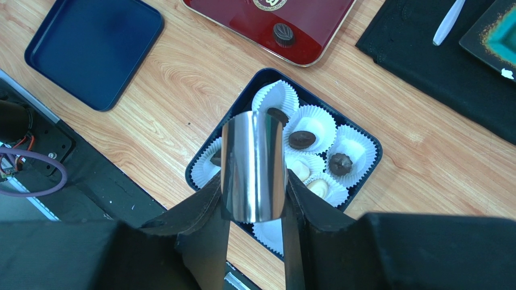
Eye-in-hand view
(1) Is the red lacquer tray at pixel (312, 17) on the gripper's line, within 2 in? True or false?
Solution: False
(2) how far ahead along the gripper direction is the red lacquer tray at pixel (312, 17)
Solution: Around 30 cm
